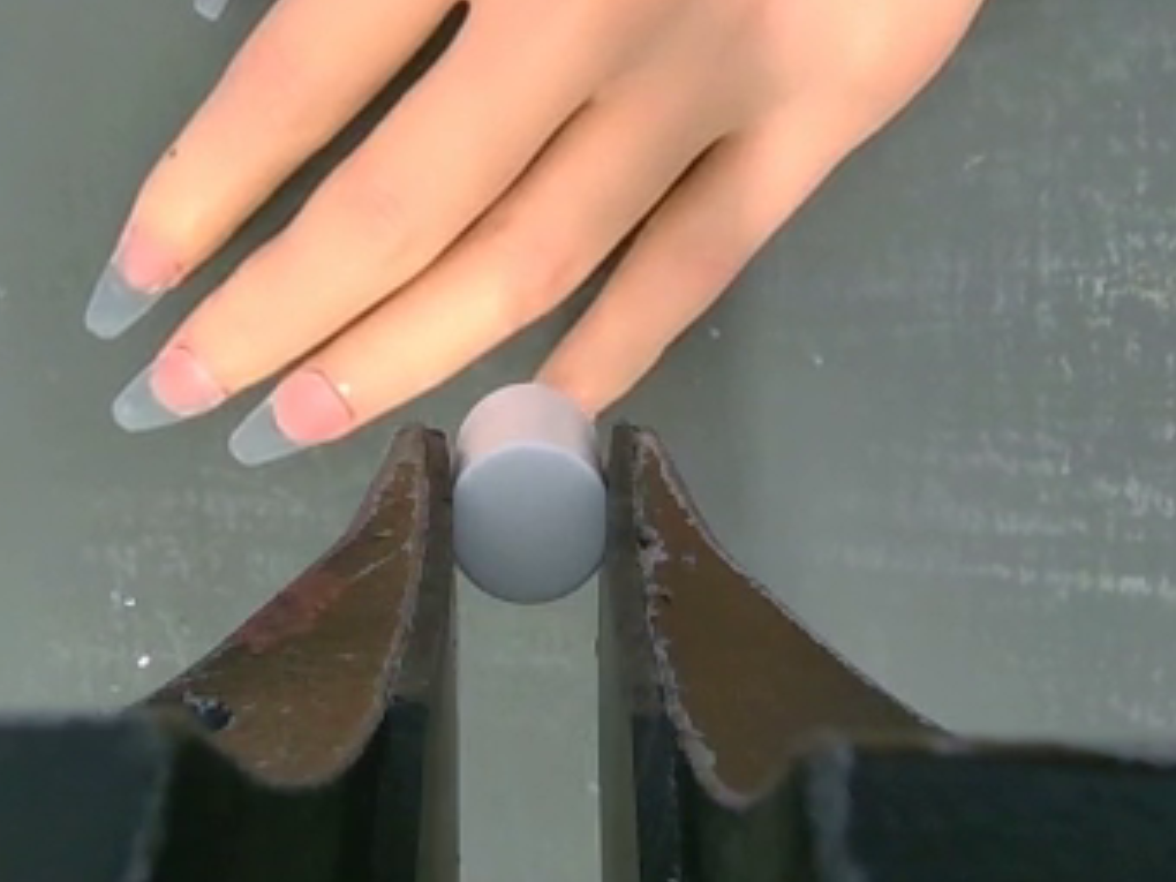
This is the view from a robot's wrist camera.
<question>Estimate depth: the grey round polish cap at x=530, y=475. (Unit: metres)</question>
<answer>~0.127 m.</answer>
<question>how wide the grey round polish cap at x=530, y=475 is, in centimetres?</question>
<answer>~1.4 cm.</answer>
